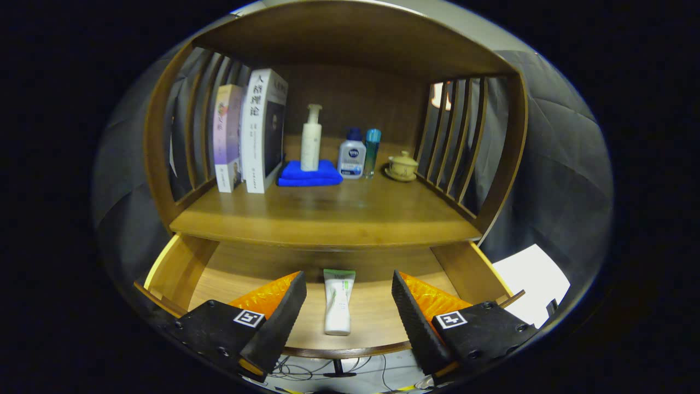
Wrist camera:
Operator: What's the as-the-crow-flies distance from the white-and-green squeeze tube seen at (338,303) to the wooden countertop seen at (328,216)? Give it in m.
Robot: 0.154 metres
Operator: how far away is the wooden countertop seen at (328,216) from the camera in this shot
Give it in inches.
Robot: 10.5 inches
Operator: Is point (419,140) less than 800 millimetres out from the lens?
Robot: yep
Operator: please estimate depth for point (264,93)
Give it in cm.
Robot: 21.4 centimetres
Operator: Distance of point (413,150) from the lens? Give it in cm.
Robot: 53.4 centimetres
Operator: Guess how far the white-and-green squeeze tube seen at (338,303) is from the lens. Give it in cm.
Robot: 22.4 centimetres
